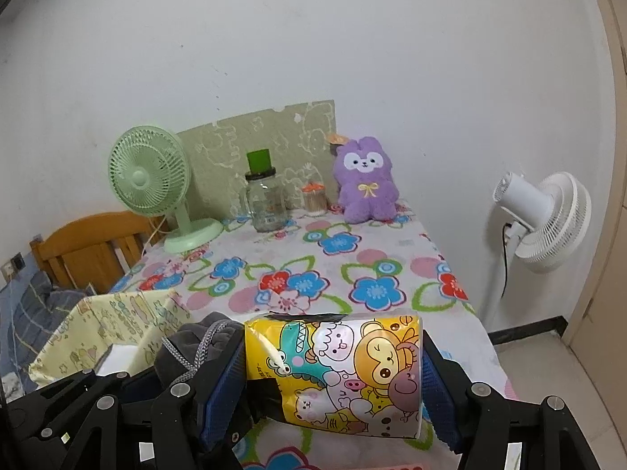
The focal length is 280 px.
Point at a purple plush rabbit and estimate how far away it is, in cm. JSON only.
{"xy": [363, 167], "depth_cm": 59.0}
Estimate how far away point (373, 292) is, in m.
0.390
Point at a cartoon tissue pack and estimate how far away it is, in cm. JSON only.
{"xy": [343, 373], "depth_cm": 9.4}
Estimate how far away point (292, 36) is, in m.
0.512
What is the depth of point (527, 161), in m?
0.648
